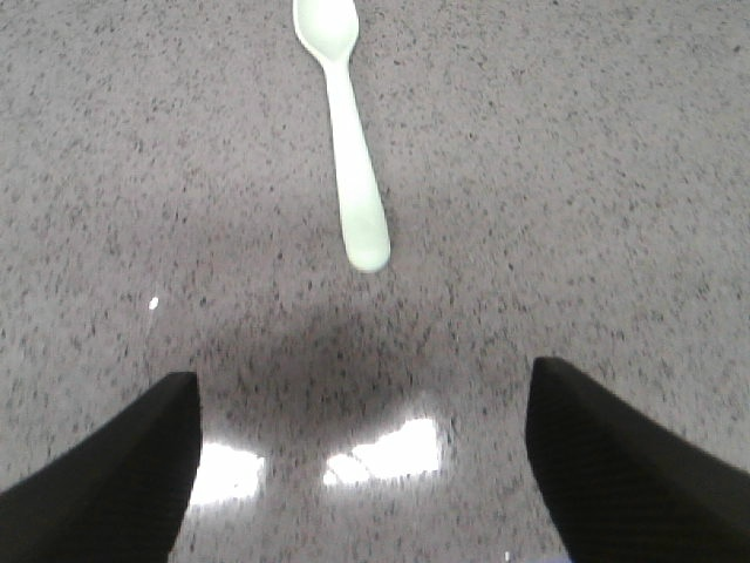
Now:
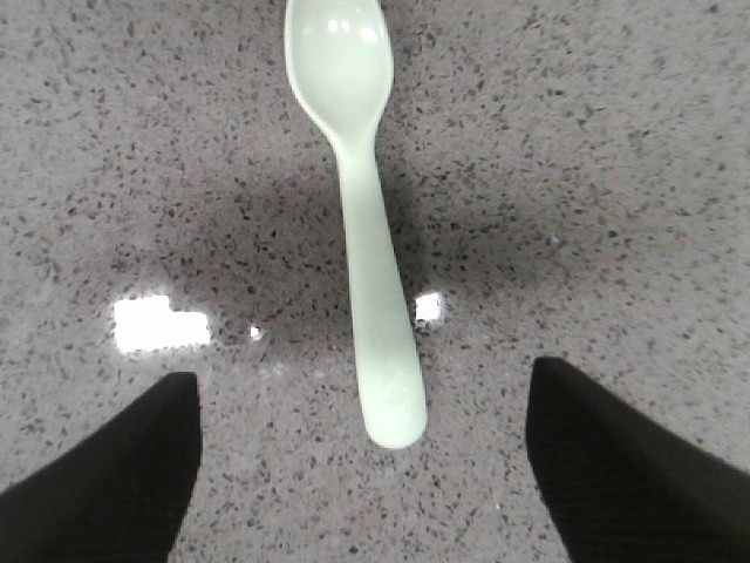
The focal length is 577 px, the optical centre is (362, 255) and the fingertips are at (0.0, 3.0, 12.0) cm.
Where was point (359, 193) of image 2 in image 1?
[339, 92]
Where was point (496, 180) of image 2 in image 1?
[428, 97]
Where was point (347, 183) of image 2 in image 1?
[331, 87]
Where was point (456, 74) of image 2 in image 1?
[398, 35]
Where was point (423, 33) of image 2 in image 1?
[377, 12]
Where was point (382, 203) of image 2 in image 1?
[354, 102]
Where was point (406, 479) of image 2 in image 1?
[377, 300]
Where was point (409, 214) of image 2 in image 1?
[374, 116]
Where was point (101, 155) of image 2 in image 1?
[177, 76]
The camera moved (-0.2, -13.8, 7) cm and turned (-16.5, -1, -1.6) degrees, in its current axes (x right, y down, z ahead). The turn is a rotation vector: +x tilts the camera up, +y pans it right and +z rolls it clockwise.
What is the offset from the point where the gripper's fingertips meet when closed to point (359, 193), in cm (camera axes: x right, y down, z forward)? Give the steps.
Match in image 1: (339, 92)
Lens distortion: small
Corrected for the turn = (339, 92) rotated by (16.5, 1, 1.6) degrees = (354, -110)
Disparity in y = -110 − 193 = -303 px
Pixels from centre = -110 − 255 = -365 px
Depth = (focal length × move down − pixels from centre × move ahead) / disparity = (577 × (-13.8) − (-365) × 7) / (-303) = (-7962.6 − (-2555)) / (-303) = -5407.6 / (-303) = 17.8 cm
Right of the camera = (x − centre x) × depth / focal length = (359 − 362) × 17.8 / 577 = -0.1 cm
Down from the camera = (y − centre y) × depth / focal length = (193 − 255) × 17.8 / 577 = -1.9 cm
Offset = (right, down, depth) − fingertips = (-0.1, -1.9, 17.8) − (0.0, 3.0, 12.0) = (-0.1, -4.9, 5.8) cm
If I closed now, would that point be between the fingertips? no
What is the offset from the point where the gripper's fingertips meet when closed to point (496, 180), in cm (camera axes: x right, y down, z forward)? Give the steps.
Match in image 1: (428, 97)
Lens distortion: small
Corrected for the turn = (428, 97) rotated by (16.5, 1, 1.6) degrees = (455, -101)
Disparity in y = -101 − 180 = -281 px
Pixels from centre = -101 − 255 = -356 px
Depth = (focal length × move down − pixels from centre × move ahead) / disparity = (577 × (-13.8) − (-356) × 7) / (-281) = (-7962.6 − (-2492)) / (-281) = -5470.6 / (-281) = 19.5 cm
Right of the camera = (x − centre x) × depth / focal length = (496 − 362) × 19.5 / 577 = 4.5 cm
Down from the camera = (y − centre y) × depth / focal length = (180 − 255) × 19.5 / 577 = -2.5 cm
Offset = (right, down, depth) − fingertips = (4.5, -2.5, 19.5) − (0.0, 3.0, 12.0) = (4.5, -5.5, 7.5) cm
If I closed now, would that point be between the fingertips? no
